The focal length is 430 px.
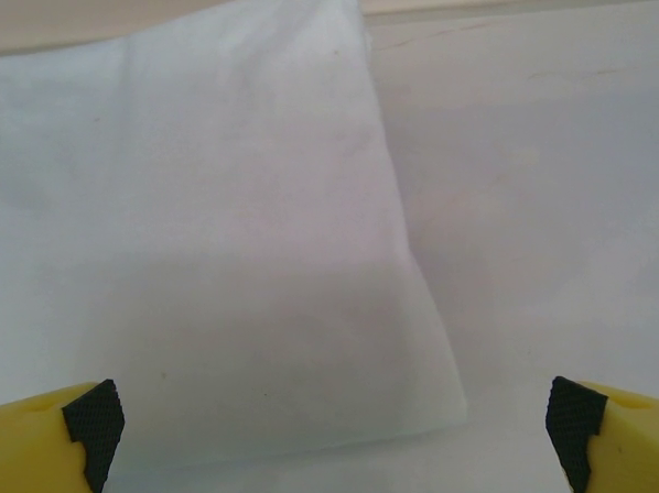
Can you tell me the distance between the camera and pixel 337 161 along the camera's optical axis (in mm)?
186

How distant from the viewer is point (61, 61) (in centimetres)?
21.8

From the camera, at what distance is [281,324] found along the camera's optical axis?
16.9cm

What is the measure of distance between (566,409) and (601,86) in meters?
0.261

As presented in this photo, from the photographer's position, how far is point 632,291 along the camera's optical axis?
20.4cm

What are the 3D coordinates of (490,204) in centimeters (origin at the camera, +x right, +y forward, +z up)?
(8.7, 23.3, 2.3)

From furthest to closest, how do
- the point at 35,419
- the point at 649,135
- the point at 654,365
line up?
the point at 649,135 → the point at 654,365 → the point at 35,419

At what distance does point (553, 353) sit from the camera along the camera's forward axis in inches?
7.53

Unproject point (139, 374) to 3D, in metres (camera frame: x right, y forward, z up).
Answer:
(-0.070, 0.158, -0.047)

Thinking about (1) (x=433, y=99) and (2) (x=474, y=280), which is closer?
(2) (x=474, y=280)

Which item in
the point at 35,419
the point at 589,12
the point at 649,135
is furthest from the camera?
the point at 589,12

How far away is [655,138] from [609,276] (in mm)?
102

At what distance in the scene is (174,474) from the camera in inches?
6.91

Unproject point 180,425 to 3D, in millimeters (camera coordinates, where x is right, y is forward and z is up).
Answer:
(-55, 160, -66)

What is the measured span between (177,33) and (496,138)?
18.5 cm

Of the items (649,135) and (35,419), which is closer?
(35,419)

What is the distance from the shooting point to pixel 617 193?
0.232 m

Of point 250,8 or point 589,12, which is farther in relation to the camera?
point 589,12

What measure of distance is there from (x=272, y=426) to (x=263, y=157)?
110 millimetres

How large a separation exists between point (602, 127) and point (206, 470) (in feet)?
0.914

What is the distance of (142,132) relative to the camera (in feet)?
0.646

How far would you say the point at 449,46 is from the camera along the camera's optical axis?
0.988 feet

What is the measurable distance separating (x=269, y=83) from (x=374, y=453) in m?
0.167
